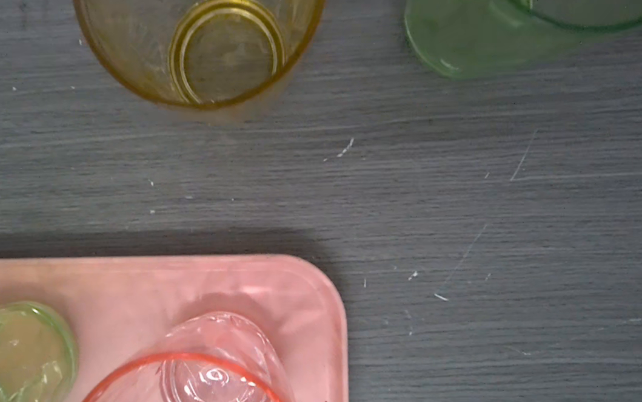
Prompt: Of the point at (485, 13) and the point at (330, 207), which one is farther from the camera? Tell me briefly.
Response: The point at (330, 207).

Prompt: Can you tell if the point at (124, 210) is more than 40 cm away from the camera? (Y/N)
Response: N

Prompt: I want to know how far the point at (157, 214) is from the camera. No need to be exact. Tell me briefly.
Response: About 21 cm from the camera.

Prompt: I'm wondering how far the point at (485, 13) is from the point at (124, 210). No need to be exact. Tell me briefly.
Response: Somewhere around 19 cm.

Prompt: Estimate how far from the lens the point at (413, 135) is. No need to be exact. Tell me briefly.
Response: Roughly 23 cm.

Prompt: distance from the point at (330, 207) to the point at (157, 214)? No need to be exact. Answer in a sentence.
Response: That's roughly 9 cm.

